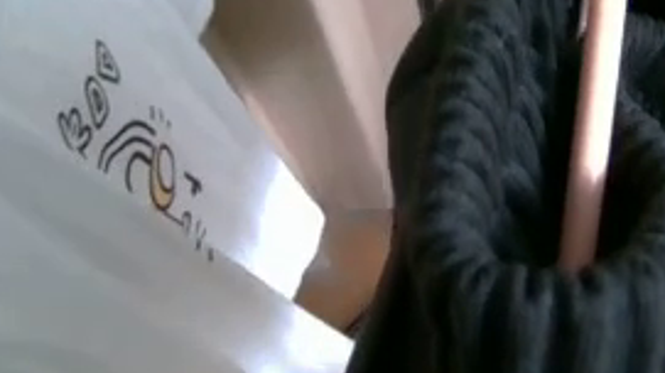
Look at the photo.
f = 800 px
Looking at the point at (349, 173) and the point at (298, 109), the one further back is the point at (349, 173).
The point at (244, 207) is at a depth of 869 millimeters.
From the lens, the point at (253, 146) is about 898 millimeters away.
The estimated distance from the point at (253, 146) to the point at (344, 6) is 213 millimeters.
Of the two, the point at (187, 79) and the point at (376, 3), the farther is the point at (376, 3).
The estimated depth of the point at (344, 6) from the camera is 978 millimeters.
